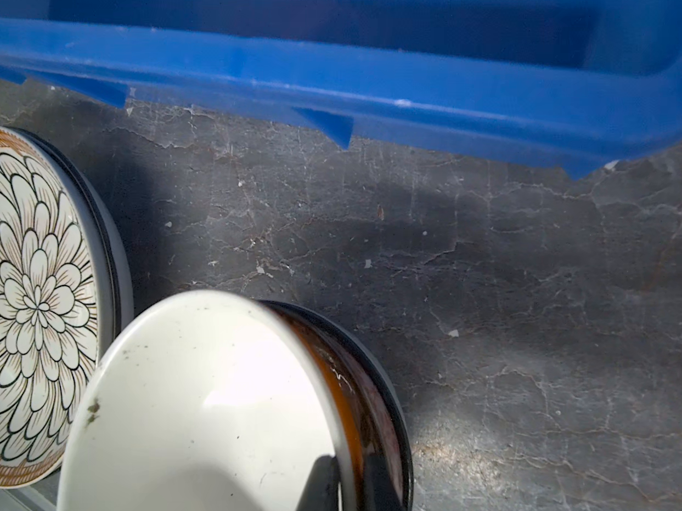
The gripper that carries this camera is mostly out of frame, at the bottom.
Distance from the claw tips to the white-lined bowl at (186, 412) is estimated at 9 centimetres.
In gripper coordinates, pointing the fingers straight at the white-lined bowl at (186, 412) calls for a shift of 7 centimetres to the left and 3 centimetres down.
